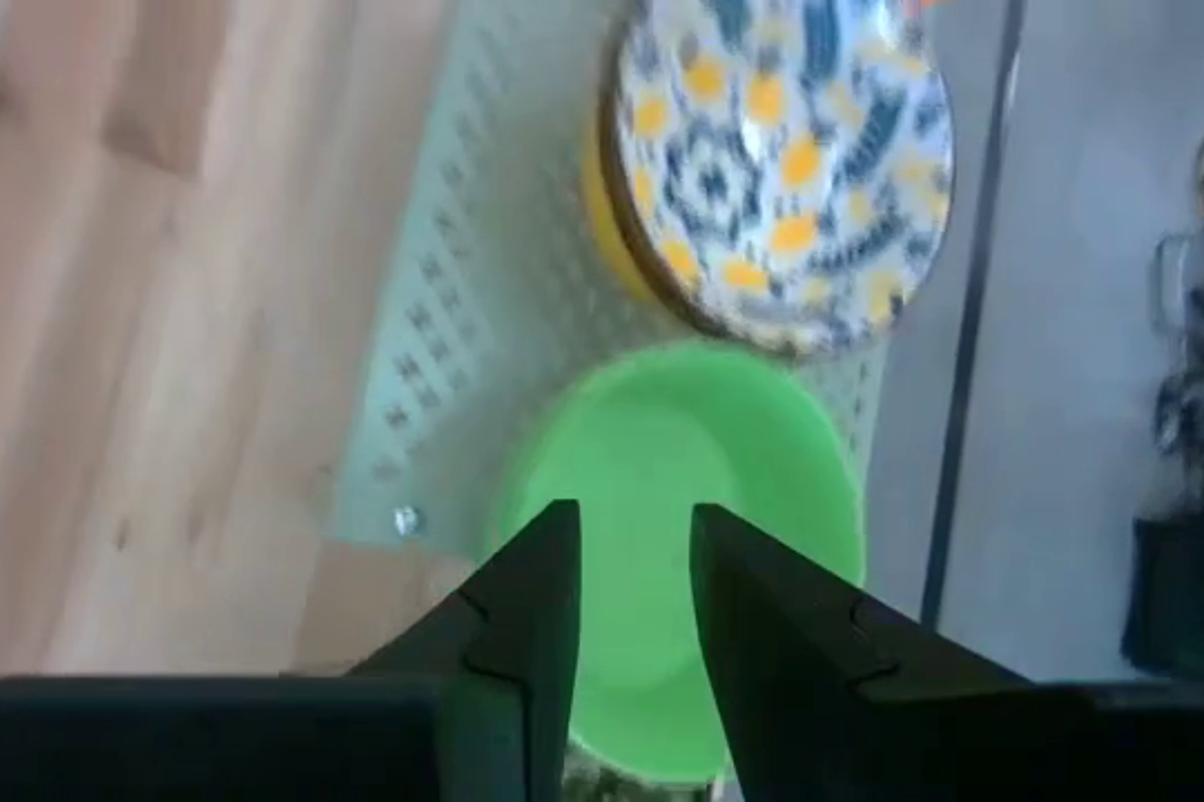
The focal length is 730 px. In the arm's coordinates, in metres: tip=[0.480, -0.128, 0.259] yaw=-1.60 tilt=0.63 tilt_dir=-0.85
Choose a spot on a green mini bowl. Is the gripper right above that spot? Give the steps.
Green mini bowl: at (690, 424)
Where the gripper would land: (402, 489)
Offset right in the image ≈ 0.086 m
Offset up in the image ≈ 0.021 m
Image right, in the arm's axes = (cos(yaw), sin(yaw)) = (cos(-1.60), sin(-1.60)) = (-0.029, -1.000)
Image up, in the arm's axes = (-sin(yaw), cos(yaw)) = (1.000, -0.029)
Move = offset right · image right + offset up · image up = 0.086 · (-0.029, -1.000) + 0.021 · (1.000, -0.029) = (0.019, -0.087) m
Target = tip + move = (0.480, -0.128) + (0.019, -0.087) = (0.499, -0.215) m
Length of the move = √(0.019² + (-0.087)²) = 0.089 m
Lined up (within 0.02 m)? 0.089 ≥ 0.02, so no
